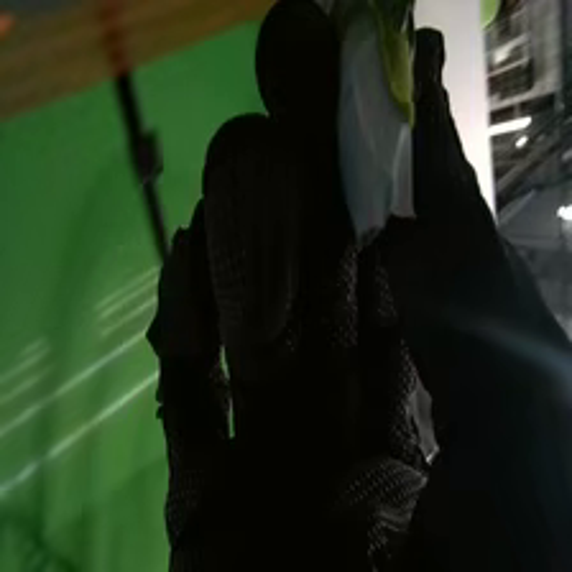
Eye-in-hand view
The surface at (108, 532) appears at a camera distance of 1159 mm.
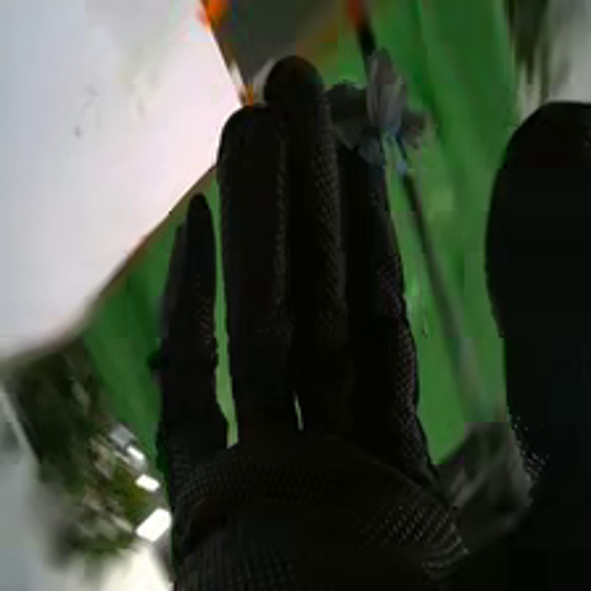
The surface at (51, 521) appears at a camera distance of 2429 mm.
